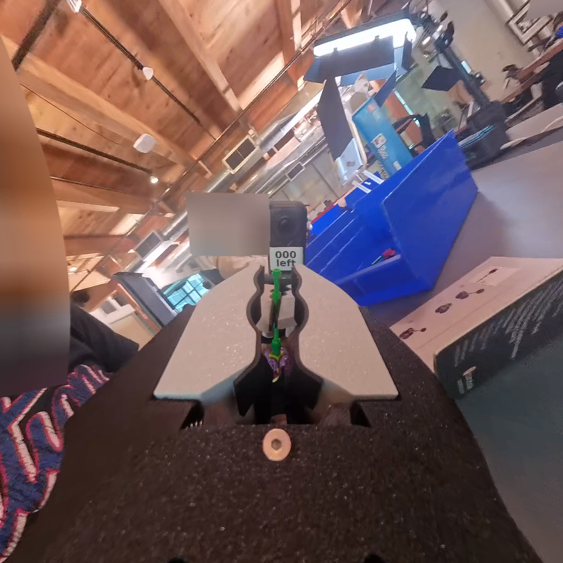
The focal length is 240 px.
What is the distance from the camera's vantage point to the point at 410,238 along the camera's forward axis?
0.23m

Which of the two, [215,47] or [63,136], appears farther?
[215,47]

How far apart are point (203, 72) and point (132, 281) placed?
12.205 ft

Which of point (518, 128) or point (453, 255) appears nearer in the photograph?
point (453, 255)

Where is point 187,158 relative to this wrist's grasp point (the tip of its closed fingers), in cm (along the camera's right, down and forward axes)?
(-162.5, -211.9, 393.1)

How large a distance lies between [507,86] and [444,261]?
3.08m

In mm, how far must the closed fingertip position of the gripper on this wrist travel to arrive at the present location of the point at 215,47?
4341

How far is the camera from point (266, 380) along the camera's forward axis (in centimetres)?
14.2

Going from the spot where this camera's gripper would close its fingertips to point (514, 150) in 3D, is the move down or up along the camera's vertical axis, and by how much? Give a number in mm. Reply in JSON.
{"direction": "up", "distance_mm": 227}

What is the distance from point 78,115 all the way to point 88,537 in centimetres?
388.9

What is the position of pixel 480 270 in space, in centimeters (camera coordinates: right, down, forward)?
(17.7, -1.0, 21.0)

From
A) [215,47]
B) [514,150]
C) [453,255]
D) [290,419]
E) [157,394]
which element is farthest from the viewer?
[215,47]

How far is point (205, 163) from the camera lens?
4781 millimetres

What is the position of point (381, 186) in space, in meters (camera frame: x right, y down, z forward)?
(0.199, -0.191, 0.472)

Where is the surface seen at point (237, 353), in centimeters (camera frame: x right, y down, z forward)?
(-1.4, 2.3, 7.5)

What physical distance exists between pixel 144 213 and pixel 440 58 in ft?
21.49

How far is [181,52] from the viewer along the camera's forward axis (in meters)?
2.85

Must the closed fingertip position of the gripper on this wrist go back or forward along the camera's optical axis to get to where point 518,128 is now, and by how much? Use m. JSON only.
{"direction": "forward", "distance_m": 0.374}

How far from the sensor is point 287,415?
7.79 inches

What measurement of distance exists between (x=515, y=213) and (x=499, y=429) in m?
0.25

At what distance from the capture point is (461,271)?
0.752 feet

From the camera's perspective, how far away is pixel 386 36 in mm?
658

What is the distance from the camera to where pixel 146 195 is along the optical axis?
4.58 metres

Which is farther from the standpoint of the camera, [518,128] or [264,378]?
[518,128]

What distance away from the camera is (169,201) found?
16.195ft

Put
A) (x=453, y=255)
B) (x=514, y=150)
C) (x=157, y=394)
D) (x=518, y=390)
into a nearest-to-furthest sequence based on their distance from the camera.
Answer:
(x=157, y=394), (x=518, y=390), (x=453, y=255), (x=514, y=150)

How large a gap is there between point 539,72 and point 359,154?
1.58 meters
